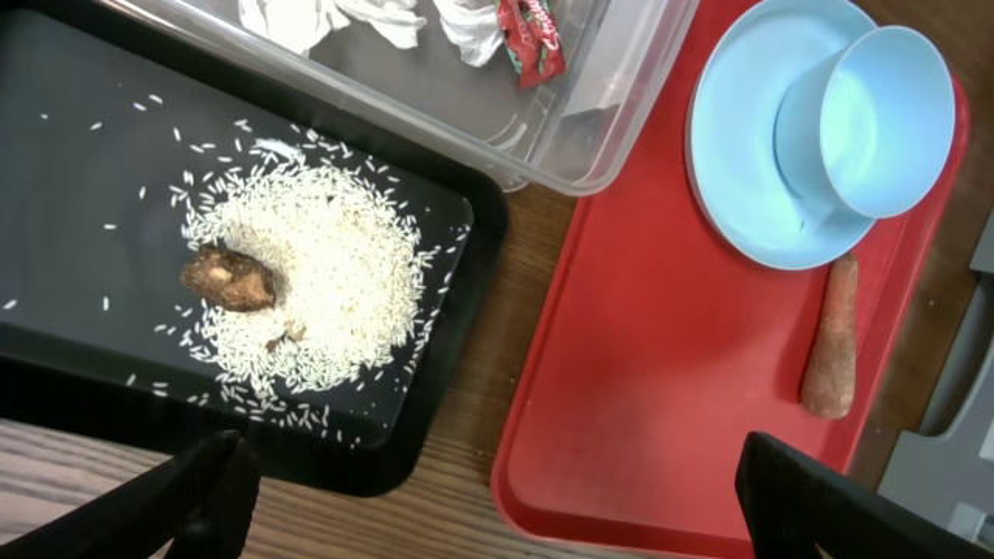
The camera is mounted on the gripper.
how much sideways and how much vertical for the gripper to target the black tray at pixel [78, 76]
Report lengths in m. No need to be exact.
left 0.20 / up 0.05
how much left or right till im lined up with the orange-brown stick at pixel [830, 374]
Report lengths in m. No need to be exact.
right 0.25
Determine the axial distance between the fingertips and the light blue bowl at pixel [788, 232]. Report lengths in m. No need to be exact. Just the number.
0.28
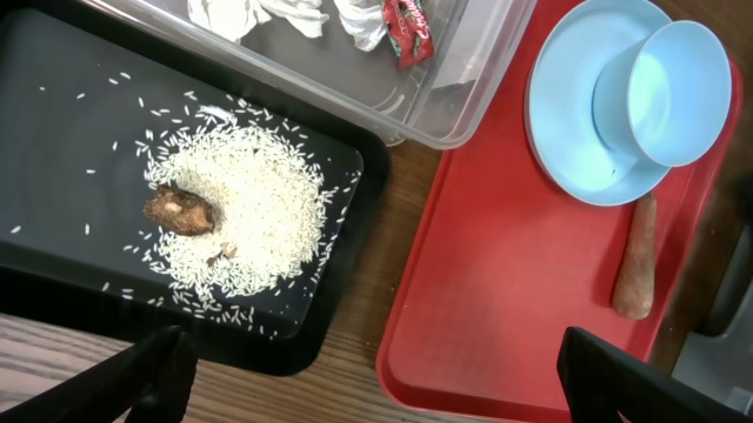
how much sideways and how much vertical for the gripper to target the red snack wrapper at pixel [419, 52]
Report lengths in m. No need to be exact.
right 0.03 / up 0.06
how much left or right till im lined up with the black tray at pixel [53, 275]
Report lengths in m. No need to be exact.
left 0.22
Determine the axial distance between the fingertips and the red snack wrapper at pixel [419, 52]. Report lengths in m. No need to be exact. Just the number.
0.23
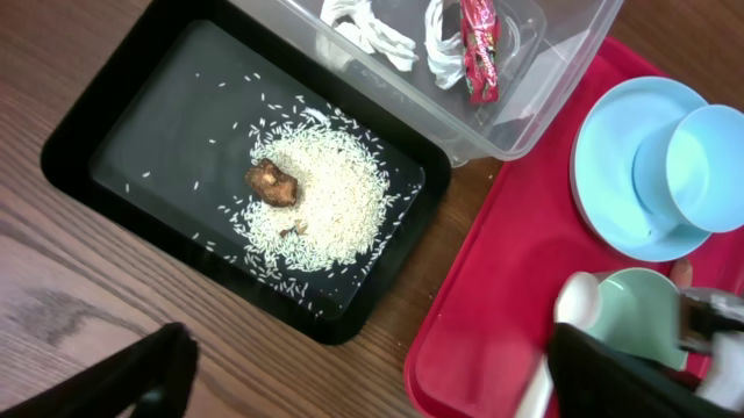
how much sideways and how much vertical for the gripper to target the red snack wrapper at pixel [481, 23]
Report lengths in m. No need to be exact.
right 0.10 / up 0.07
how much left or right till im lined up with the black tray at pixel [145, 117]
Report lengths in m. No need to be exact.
left 0.19
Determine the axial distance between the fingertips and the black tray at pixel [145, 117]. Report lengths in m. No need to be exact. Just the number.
0.24
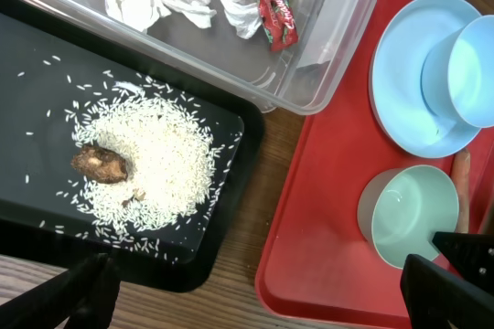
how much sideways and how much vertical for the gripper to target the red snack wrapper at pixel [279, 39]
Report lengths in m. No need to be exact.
right 0.02 / up 0.06
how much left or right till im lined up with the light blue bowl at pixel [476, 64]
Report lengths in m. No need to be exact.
right 0.27
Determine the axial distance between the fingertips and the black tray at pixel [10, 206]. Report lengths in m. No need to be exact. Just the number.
0.14
